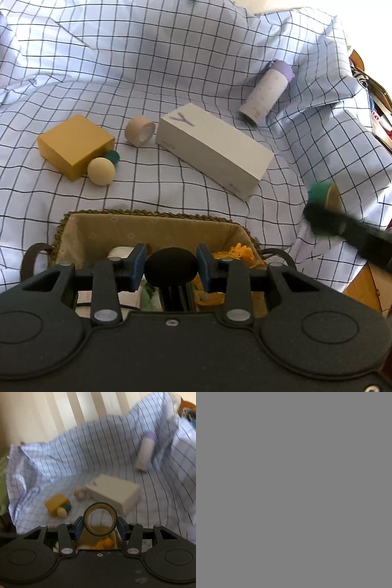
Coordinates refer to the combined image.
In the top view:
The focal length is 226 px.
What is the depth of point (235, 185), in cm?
32.9
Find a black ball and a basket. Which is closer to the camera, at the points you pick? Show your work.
Black ball: pixel (171, 266), depth ≈ 12.6 cm
Basket: pixel (146, 225), depth ≈ 26.1 cm
Comparison: 12.6 < 26.1
Closer to the camera: black ball
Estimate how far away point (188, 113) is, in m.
0.363
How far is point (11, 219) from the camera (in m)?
0.231
